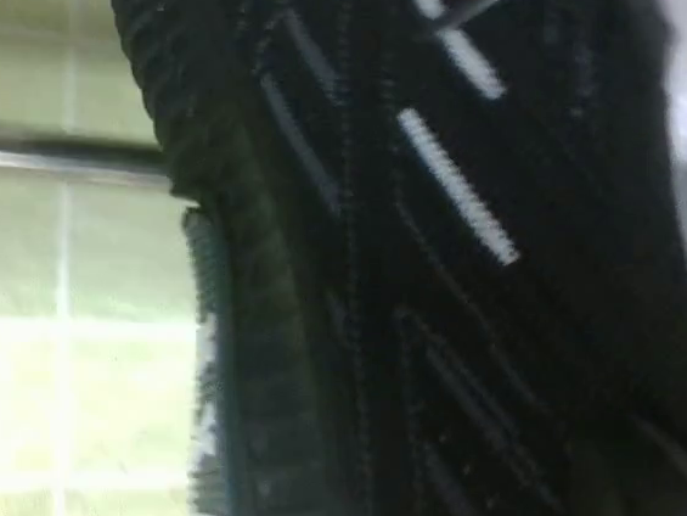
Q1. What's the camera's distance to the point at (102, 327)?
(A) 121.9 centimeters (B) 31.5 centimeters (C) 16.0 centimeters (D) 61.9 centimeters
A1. B

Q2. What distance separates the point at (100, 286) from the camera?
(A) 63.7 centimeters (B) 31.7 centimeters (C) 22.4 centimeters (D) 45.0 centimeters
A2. B

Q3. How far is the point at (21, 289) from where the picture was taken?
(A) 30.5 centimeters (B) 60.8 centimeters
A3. A

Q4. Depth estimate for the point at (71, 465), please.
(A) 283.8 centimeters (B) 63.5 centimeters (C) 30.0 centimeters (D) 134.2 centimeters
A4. C

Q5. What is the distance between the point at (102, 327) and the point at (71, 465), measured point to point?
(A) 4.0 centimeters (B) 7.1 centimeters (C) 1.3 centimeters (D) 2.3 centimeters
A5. A

